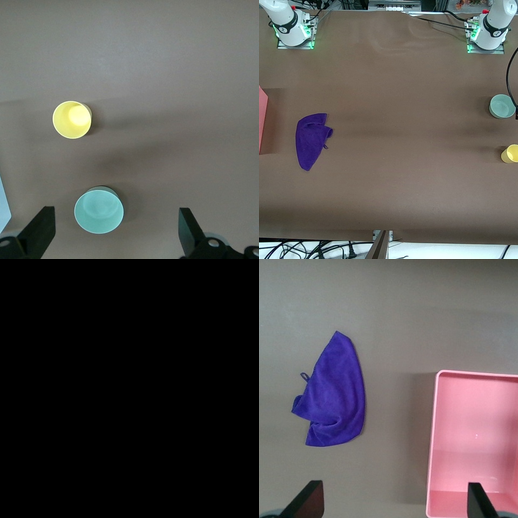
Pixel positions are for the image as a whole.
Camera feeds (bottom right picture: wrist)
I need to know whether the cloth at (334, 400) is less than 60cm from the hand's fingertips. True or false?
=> True.
